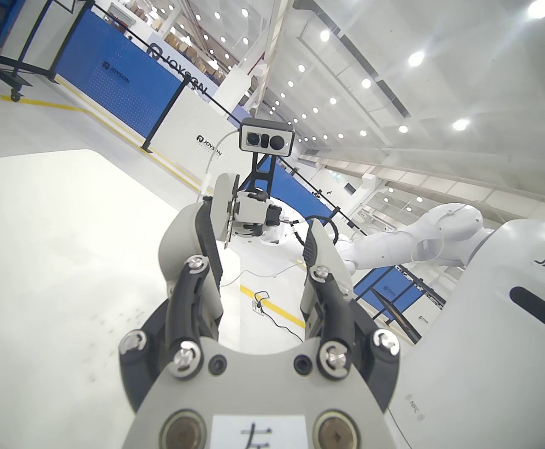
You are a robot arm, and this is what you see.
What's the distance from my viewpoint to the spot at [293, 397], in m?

~0.06 m

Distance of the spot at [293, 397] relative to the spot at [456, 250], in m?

~0.62 m

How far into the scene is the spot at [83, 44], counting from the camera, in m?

~2.13 m

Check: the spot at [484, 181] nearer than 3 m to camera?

No

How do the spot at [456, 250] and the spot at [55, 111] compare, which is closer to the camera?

The spot at [456, 250]

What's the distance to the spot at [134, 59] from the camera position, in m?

~2.31 m

